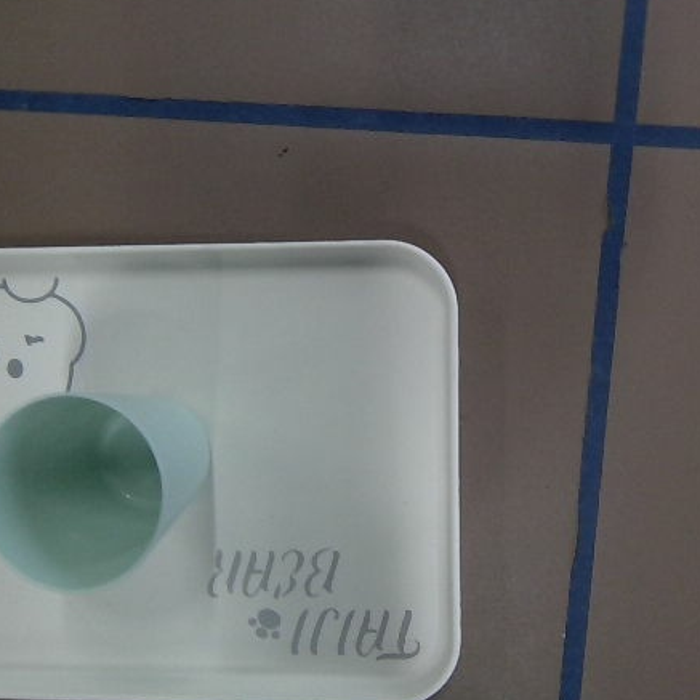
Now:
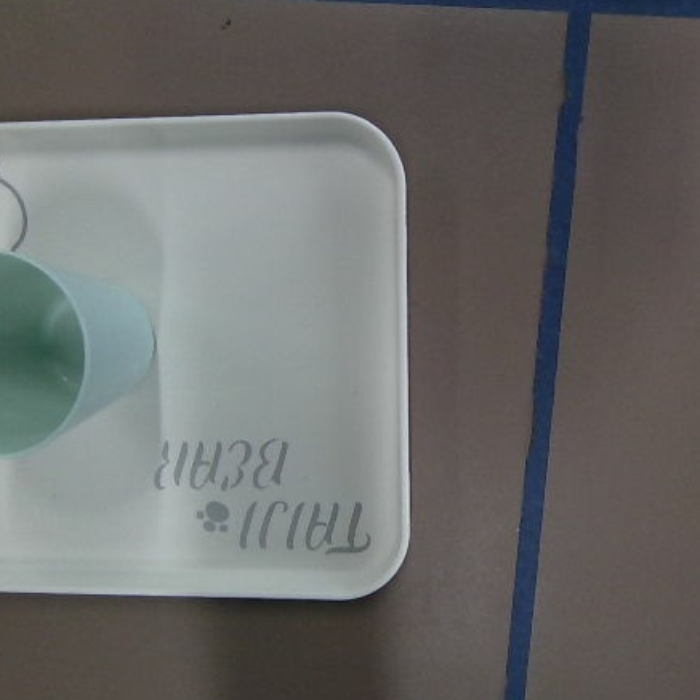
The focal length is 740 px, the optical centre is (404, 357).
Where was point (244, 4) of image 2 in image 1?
[299, 133]
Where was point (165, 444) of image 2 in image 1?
[219, 553]
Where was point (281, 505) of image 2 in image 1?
[332, 612]
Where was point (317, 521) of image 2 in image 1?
[368, 628]
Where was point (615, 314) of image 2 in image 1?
[657, 430]
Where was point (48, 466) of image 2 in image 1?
hidden
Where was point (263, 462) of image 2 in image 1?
[315, 570]
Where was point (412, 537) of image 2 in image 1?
[462, 648]
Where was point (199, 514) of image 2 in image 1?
[251, 621]
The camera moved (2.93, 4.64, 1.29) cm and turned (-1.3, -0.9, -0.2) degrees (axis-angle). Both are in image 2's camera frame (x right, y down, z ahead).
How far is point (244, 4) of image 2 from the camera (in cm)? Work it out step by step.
In image 1: (299, 133)
Lens distortion: small
With the camera's turn undone = (299, 133) rotated by (1.3, 0.9, 0.2) degrees = (311, 115)
Shift in y = 115 - 4 = 111 px
Pixels from centre = 115 - 357 = -242 px
Depth = (focal length * move down - pixels from centre * move ahead) / shift = (740 * 4.64 - (-242) * 1.29) / 111 = (3433.6 - (-312.18)) / 111 = 3745.78 / 111 = 33.7 cm
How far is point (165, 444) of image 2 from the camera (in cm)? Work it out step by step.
In image 1: (219, 553)
Lens distortion: small
With the camera's turn undone = (219, 553) rotated by (1.3, 0.9, 0.2) degrees = (232, 534)
Shift in y = 534 - 444 = 90 px
Pixels from centre = 534 - 357 = 177 px
Depth = (focal length * move down - pixels from centre * move ahead) / shift = (740 * 4.64 - 177 * 1.29) / 90 = (3433.6 - 228.33) / 90 = 3205.27 / 90 = 35.6 cm
